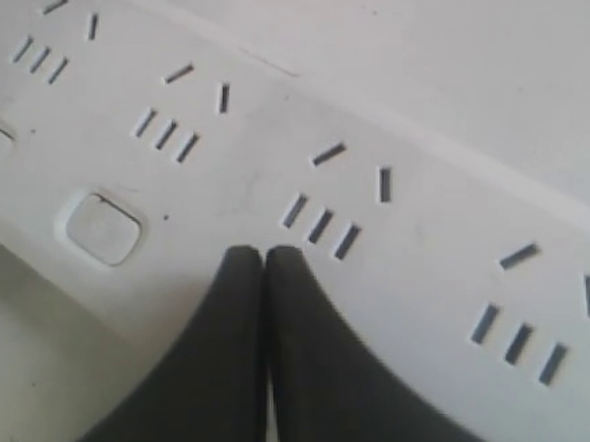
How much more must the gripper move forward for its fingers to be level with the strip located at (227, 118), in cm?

3.0 cm.

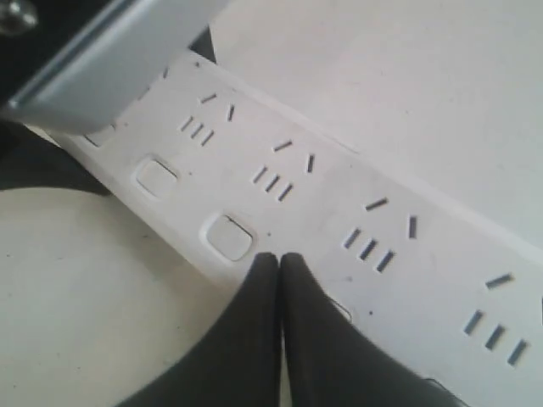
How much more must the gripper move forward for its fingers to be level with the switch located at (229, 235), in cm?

2.4 cm.

